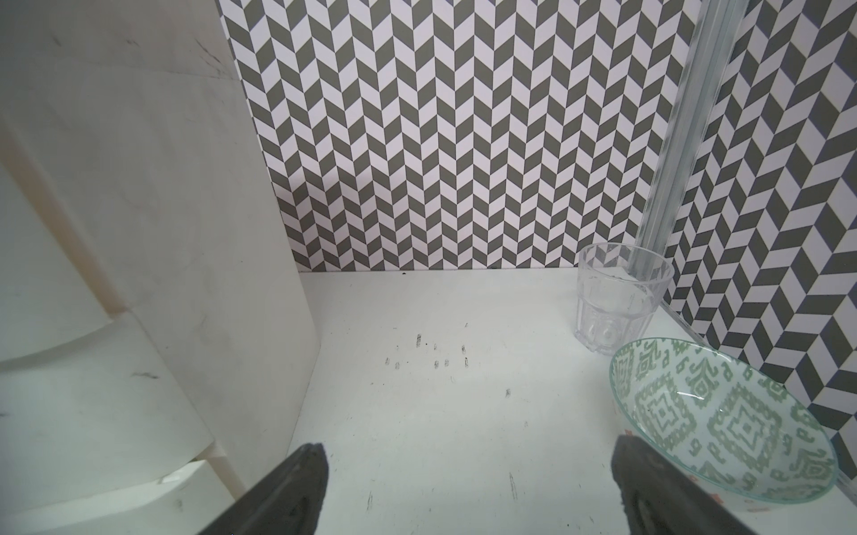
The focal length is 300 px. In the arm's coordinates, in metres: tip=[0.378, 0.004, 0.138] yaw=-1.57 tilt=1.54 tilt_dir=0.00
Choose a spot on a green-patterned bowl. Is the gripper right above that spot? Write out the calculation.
Green-patterned bowl: at (718, 417)
Spot straight below the gripper: below the image
Offset right in the image ≈ 0.201 m
Offset up in the image ≈ 0.093 m
Image right, in the arm's axes = (cos(yaw), sin(yaw)) = (cos(-1.57), sin(-1.57)) = (0.001, -1.000)
Image up, in the arm's axes = (-sin(yaw), cos(yaw)) = (1.000, 0.001)
Move = offset right * image right + offset up * image up = 0.201 * (0.001, -1.000) + 0.093 * (1.000, 0.001) = (0.093, -0.201) m
Target = tip + move = (0.378, 0.004) + (0.093, -0.201) = (0.471, -0.197) m
Distance to move = sqrt(0.093^2 + (-0.201)^2) = 0.221 m
Lined up (within 0.02 m)? 0.221 >= 0.02, so no
